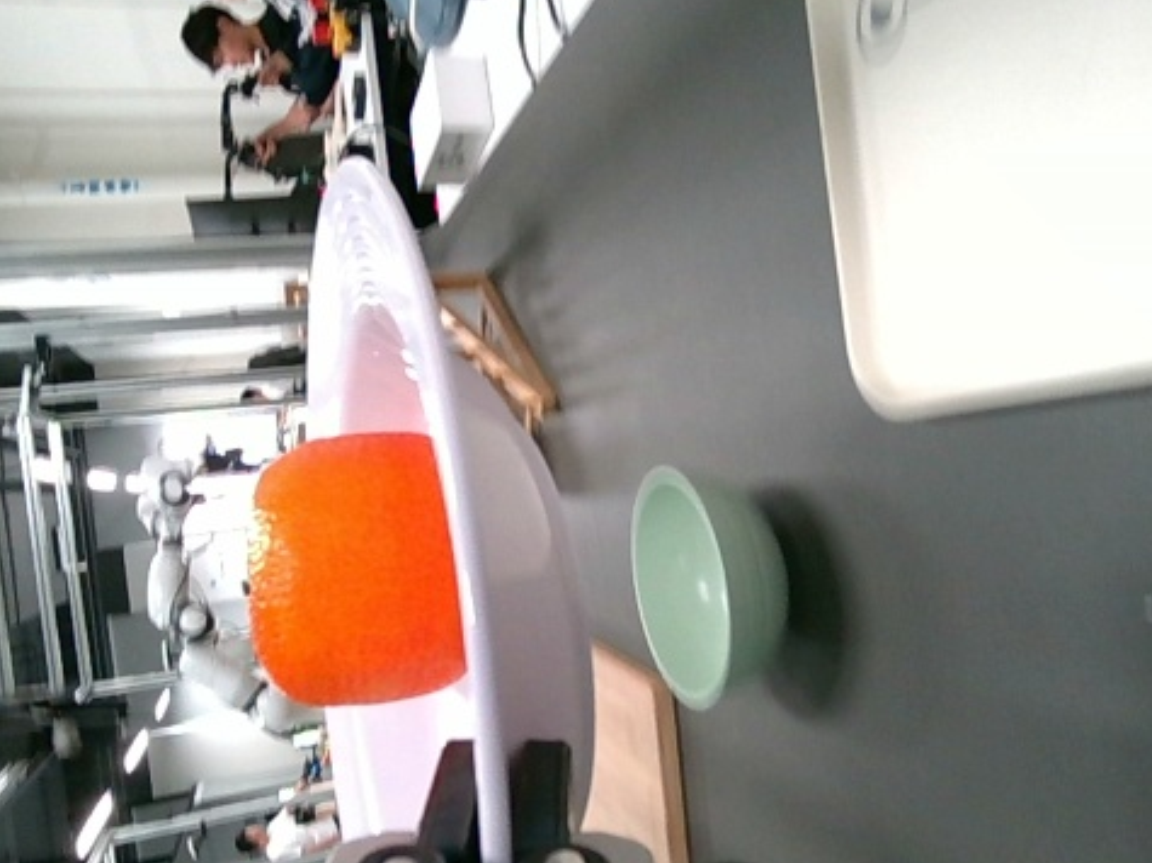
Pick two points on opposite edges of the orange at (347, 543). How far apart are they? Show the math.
Physical size ≈ 5.9 cm
Edges: (336, 439), (364, 702)
Size in the image = √((364 - 336)² + (702 - 439)²) = 264 px
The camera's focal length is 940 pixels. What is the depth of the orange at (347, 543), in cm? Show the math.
Distance = focal length × physical size / size in the image = 940 × 5.9 / 264 = 21.0 cm
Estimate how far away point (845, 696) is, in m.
0.48
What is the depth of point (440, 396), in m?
0.14
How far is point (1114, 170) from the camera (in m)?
0.30
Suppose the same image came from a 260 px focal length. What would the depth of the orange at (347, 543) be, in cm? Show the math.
Distance = focal length × physical size / size in the image = 260 × 5.9 / 264 = 5.8 cm
